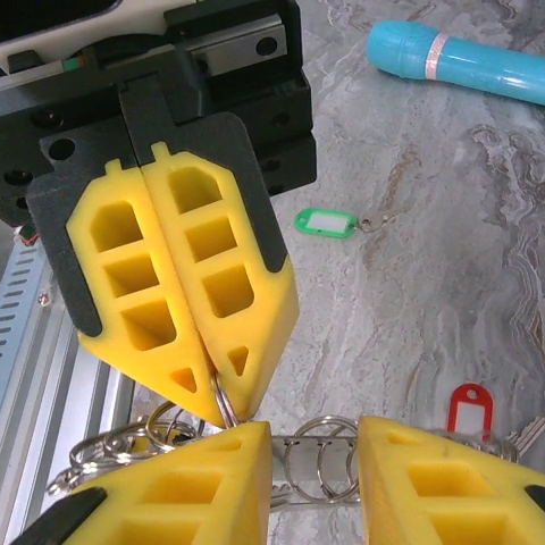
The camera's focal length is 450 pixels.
### Would telling the robot to swing its gripper leftward in the camera frame send it away from it or toward it, with respect to the red key at pixel [469, 409]?
Away from it.

### Does moving the green key at pixel [324, 223] a short way to the right in the image take it farther from the red key at pixel [469, 409]?
No.

### Viewing this photo on a small screen that starts at the top and scrolls down, which of the red key at pixel [469, 409] or the green key at pixel [324, 223] comes into view first?
The green key.

